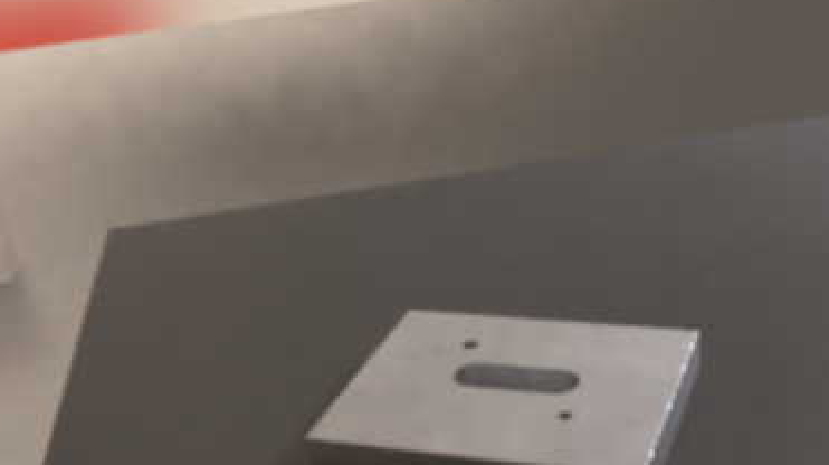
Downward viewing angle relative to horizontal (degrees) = 23°
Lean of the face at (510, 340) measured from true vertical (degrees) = 90°
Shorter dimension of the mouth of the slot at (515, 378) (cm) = 1.9 cm
